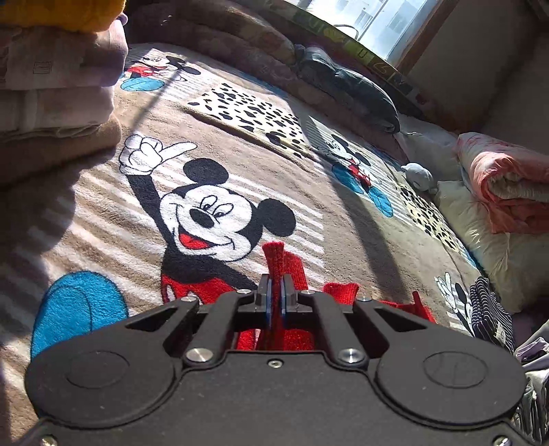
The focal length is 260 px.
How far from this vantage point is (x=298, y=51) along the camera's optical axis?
37.79 inches

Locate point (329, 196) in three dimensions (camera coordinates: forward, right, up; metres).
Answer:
(0.445, 0.095, 0.044)

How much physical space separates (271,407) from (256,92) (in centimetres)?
82.2

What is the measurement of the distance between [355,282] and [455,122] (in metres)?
1.79

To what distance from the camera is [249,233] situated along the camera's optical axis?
27.8cm

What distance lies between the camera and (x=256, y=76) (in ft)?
2.93

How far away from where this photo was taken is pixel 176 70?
58.1cm

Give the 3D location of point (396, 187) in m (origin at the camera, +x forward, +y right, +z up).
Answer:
(0.734, 0.377, 0.104)

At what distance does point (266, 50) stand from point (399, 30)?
993 mm

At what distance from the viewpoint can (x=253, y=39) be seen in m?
0.90

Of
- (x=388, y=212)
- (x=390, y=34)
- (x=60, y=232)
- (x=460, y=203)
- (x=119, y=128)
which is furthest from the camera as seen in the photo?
(x=390, y=34)

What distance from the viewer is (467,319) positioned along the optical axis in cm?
41.1

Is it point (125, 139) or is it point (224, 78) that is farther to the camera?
point (224, 78)

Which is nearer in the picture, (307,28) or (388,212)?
(388,212)

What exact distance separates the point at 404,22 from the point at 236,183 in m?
1.69

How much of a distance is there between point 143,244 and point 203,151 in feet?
0.64

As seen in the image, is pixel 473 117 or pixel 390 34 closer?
pixel 390 34

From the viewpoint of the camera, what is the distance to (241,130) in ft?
1.46

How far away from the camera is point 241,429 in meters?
0.04

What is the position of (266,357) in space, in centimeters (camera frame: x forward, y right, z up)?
(6.0, -0.2, -3.6)

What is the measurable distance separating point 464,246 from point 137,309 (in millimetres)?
989

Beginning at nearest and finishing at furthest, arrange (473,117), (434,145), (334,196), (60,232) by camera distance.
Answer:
1. (60,232)
2. (334,196)
3. (434,145)
4. (473,117)

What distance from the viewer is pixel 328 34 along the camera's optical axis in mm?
1134
